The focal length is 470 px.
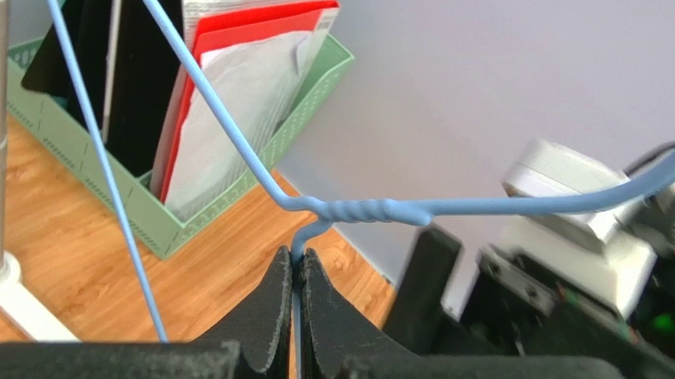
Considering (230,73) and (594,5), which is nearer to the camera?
(230,73)

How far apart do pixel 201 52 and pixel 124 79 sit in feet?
0.453

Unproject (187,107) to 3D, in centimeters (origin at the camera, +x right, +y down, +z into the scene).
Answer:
(-15.4, -8.4, 47.1)

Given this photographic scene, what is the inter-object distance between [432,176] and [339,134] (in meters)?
0.161

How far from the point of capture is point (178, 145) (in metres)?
0.502

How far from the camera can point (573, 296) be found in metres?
0.208

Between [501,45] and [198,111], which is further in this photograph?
[501,45]

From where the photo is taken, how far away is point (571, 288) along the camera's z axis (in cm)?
21.2

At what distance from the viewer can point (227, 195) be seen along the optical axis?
0.657m

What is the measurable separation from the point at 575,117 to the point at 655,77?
9.0 cm

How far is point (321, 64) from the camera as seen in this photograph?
0.648 metres

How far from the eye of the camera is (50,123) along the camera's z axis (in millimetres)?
577

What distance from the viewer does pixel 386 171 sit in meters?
0.763

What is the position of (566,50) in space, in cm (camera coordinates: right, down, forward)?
(27.2, -16.6, 58.9)

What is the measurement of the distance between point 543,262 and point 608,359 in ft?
0.153

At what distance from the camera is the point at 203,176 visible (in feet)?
1.954

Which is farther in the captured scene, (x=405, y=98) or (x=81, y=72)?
(x=405, y=98)
